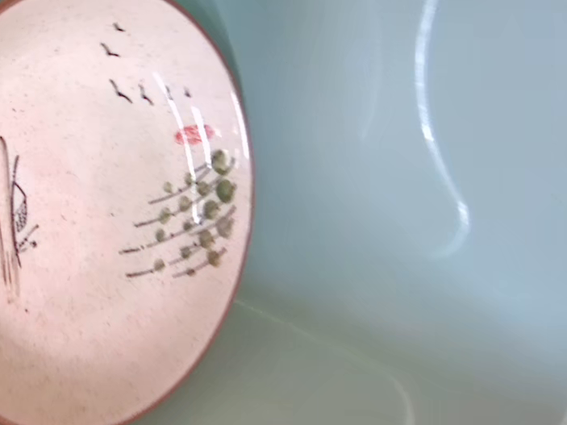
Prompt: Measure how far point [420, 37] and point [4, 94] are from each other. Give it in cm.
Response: 17.1

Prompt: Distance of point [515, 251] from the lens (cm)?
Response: 26.5

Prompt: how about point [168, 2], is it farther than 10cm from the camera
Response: Yes

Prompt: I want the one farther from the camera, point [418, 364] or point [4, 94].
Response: point [418, 364]

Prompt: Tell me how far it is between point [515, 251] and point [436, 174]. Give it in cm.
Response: 4.0

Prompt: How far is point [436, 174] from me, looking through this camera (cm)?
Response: 26.7

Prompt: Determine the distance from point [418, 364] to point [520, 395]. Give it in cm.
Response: 3.7

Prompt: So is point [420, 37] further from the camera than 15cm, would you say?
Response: Yes

